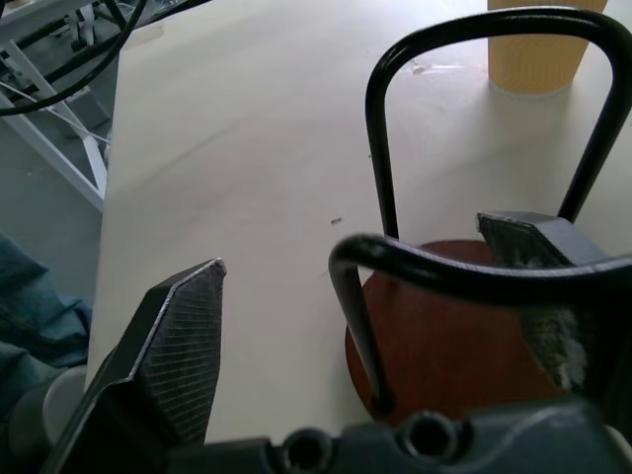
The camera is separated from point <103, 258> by 0.26 m.
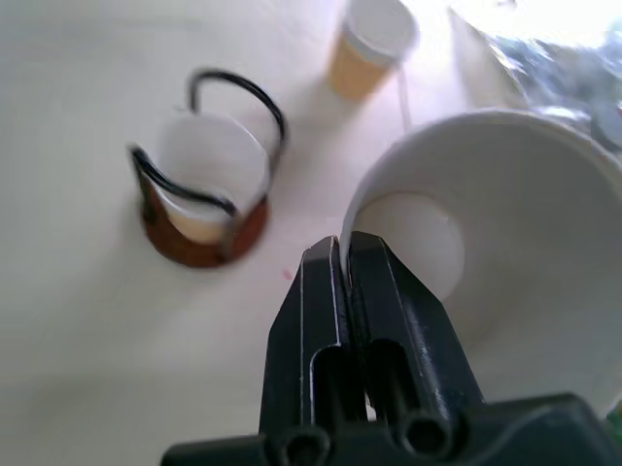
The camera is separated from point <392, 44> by 0.34 m.
